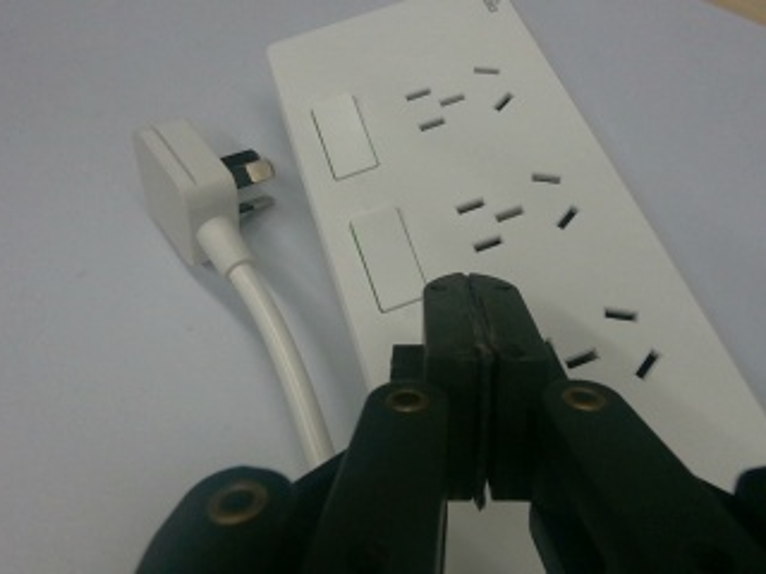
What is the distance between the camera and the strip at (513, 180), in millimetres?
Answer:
148
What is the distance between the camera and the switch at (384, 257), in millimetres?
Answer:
142
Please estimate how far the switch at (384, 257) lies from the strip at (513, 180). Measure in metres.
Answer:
0.043
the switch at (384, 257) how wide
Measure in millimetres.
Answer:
14
